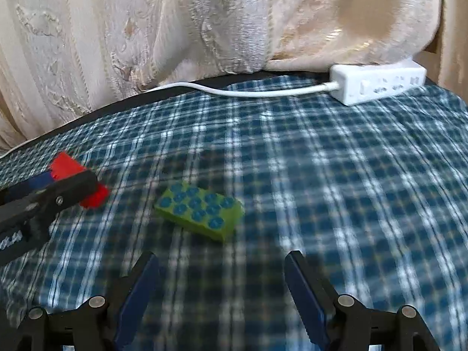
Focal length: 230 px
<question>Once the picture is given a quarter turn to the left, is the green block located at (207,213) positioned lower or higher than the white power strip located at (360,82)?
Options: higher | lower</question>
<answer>lower</answer>
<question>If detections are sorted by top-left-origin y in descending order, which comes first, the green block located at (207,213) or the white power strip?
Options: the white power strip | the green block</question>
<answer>the green block</answer>
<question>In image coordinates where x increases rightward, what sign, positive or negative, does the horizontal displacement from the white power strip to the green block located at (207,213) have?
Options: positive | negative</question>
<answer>negative</answer>
